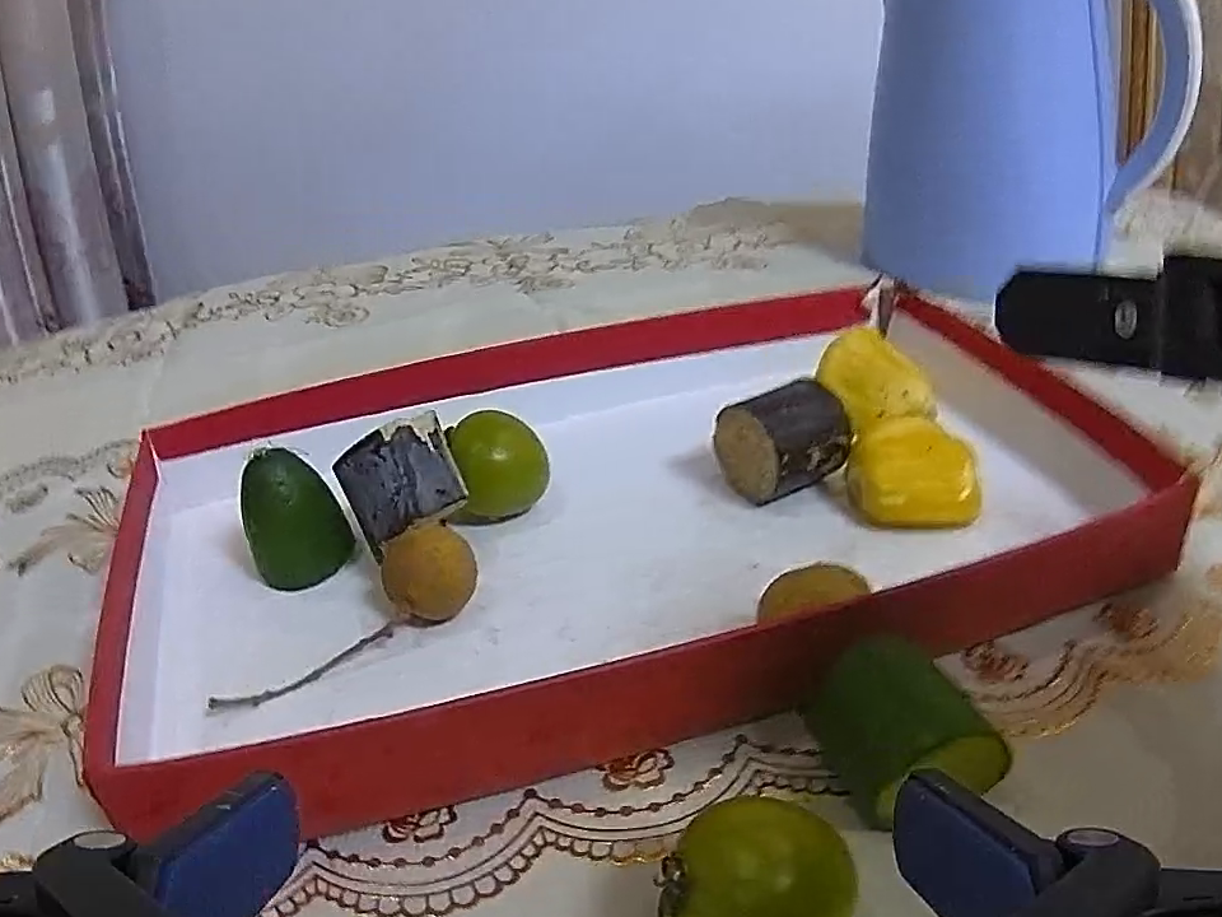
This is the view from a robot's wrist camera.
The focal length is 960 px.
The side of the image the blue electric kettle at [992, 133] must move toward to reach the round green fruit at [759, 880] is the left.
direction to move the blue electric kettle at [992, 133] to reach the red-walled tray at [632, 540], left or right: left
toward the round green fruit at [759, 880], the camera-relative depth direction for the blue electric kettle at [992, 133]: closer
